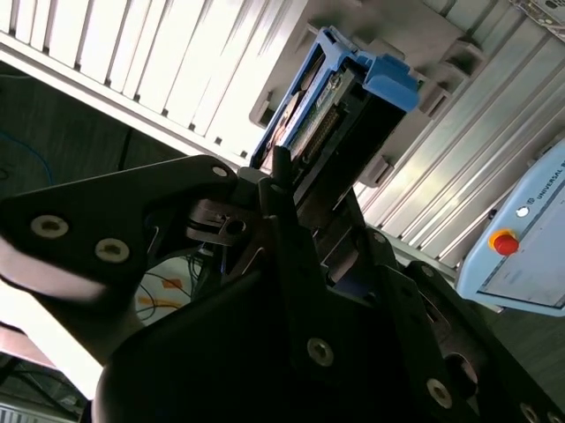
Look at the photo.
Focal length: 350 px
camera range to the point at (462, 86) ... 0.431 m
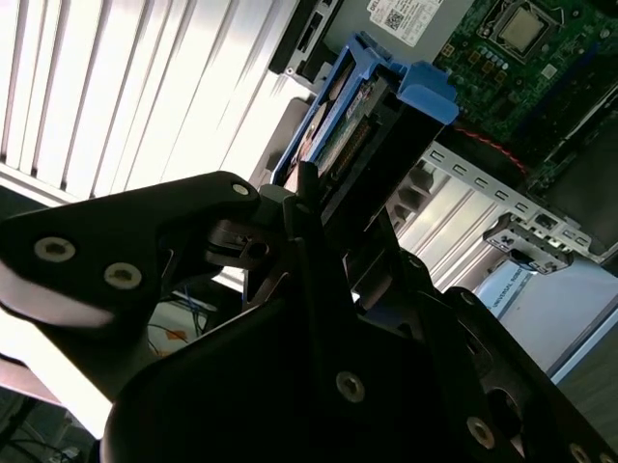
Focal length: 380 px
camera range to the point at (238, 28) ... 0.408 m
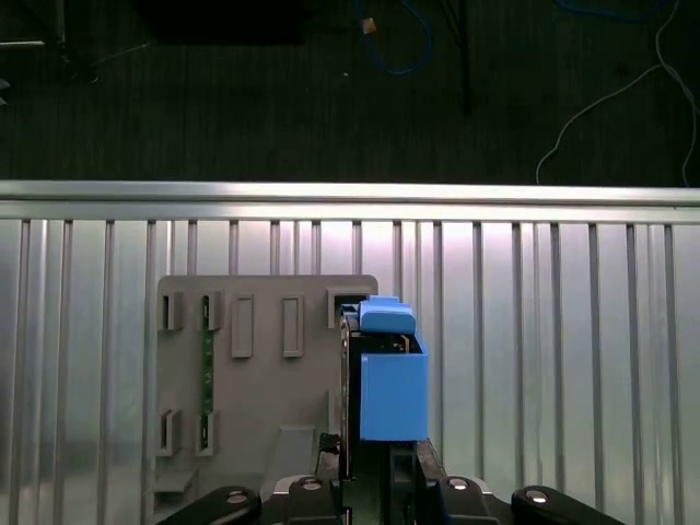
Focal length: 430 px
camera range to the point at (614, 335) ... 0.430 m
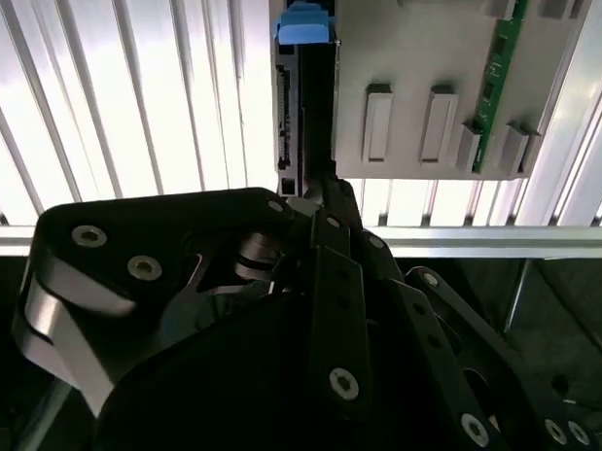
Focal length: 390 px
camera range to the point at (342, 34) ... 0.261 m
